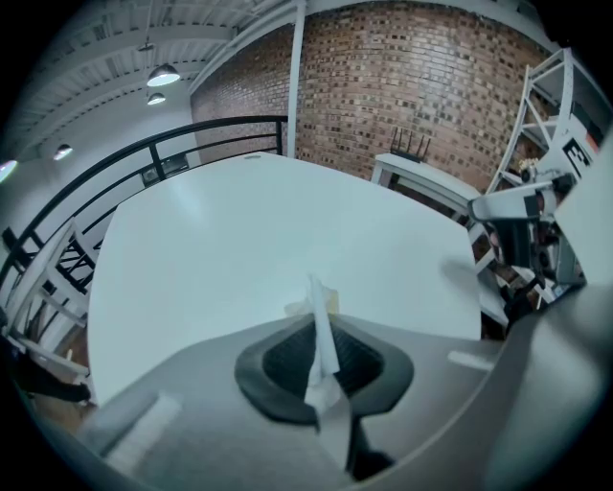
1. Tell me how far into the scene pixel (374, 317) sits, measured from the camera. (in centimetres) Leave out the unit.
11.6
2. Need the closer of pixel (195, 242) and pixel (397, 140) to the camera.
pixel (195, 242)
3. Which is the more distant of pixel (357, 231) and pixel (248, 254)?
pixel (357, 231)
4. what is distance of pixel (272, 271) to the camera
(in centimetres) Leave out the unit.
14.7
